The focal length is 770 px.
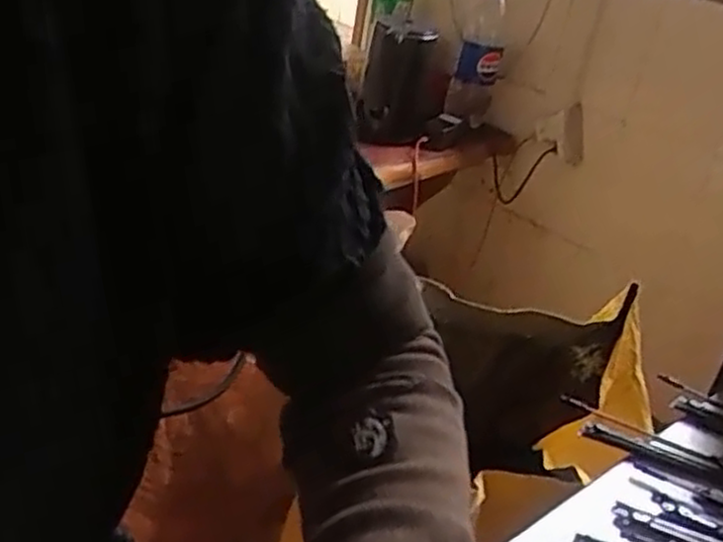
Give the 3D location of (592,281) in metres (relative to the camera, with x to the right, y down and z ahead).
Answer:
(0.470, 0.021, 1.592)

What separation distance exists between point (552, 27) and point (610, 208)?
387 millimetres

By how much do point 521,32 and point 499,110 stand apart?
16.2 cm

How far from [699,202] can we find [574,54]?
36.3 cm

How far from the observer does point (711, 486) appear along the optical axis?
1.418 feet

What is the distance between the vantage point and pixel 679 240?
1.53 m

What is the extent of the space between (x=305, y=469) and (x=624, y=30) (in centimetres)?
120.5

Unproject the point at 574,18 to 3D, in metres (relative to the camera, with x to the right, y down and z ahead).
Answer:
(0.372, -0.442, 1.363)

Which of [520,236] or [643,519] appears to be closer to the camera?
[643,519]

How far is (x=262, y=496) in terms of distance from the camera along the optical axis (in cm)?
80.4

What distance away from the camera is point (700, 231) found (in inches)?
58.05

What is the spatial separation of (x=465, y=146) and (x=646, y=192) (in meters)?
0.36

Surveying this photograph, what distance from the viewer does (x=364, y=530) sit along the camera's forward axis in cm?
23.7

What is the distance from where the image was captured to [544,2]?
54.95 inches

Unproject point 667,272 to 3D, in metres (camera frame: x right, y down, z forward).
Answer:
(0.600, 0.003, 1.546)

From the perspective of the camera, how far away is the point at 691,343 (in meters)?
1.51

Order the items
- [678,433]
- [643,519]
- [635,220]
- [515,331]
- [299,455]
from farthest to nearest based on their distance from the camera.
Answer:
[635,220], [515,331], [678,433], [643,519], [299,455]

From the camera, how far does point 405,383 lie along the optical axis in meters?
0.29

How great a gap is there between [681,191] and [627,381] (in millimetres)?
873

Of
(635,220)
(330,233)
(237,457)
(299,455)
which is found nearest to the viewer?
(330,233)

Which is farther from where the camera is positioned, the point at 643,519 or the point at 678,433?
the point at 678,433

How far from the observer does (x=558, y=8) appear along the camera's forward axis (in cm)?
138.5

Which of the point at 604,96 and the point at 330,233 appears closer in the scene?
the point at 330,233
